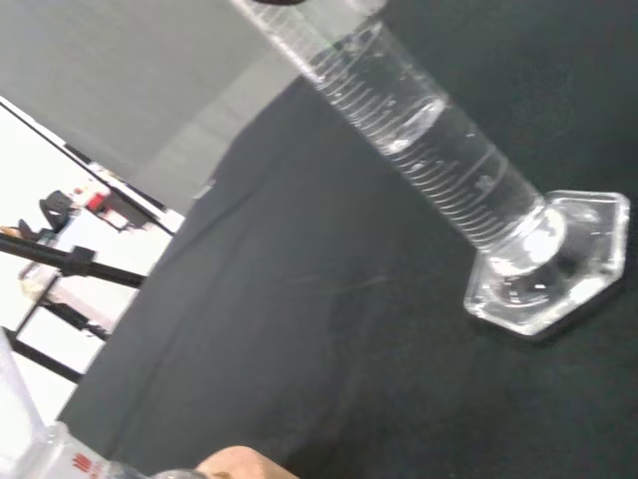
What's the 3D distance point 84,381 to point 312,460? My estimate is 0.460 metres.
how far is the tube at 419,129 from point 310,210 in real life Roughly 0.269 metres.
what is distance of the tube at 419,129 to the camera Depth: 0.180 metres.
